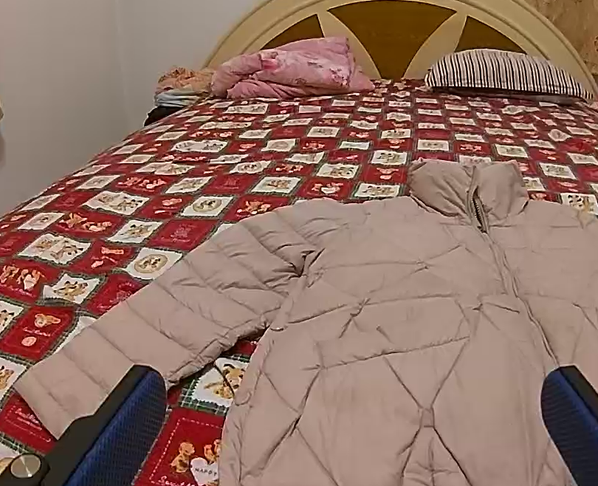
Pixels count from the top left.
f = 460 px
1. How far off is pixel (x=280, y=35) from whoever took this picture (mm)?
Roughly 1942mm
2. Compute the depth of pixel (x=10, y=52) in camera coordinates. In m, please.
Roughly 1.516m
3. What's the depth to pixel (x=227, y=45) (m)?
Roughly 2.028m
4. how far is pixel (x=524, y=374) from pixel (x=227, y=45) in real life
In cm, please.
Roughly 207.6cm
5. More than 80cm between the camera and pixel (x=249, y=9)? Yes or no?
Yes
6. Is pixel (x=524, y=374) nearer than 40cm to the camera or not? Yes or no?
Yes
